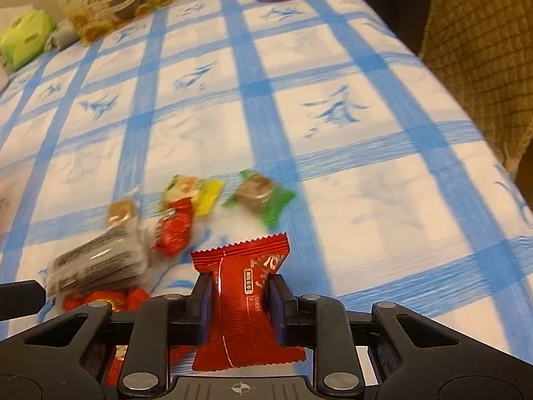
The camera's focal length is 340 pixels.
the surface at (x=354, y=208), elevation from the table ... 0.0 centimeters
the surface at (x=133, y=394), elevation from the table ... 12.2 centimeters
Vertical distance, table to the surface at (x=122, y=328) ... 10.2 centimeters
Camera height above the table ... 18.0 centimeters
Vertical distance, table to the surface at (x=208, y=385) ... 11.8 centimeters
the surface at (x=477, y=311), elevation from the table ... 0.0 centimeters
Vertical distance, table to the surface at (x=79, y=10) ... 6.8 centimeters
